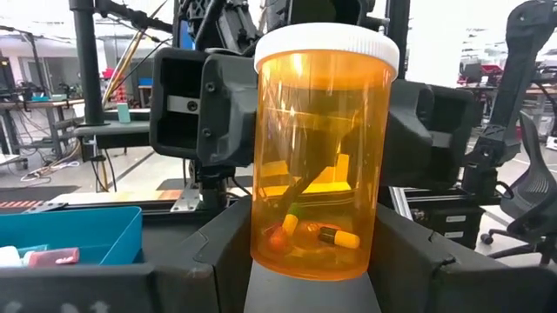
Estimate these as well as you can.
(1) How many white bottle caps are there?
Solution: Just one
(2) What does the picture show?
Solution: A robot gripper holds an orange see-through pill bottle with a white lid in a large workshop-like room, with a blue bin to the left.
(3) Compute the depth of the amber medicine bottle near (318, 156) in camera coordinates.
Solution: 7.7cm
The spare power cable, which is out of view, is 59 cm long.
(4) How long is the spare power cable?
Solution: The spare power cable is 59 cm long.
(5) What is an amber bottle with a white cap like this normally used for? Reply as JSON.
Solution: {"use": "storing pills or other medicine"}
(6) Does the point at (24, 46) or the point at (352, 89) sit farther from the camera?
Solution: The point at (24, 46)
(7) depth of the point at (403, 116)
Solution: 11.7cm
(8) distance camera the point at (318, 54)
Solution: 7.4cm
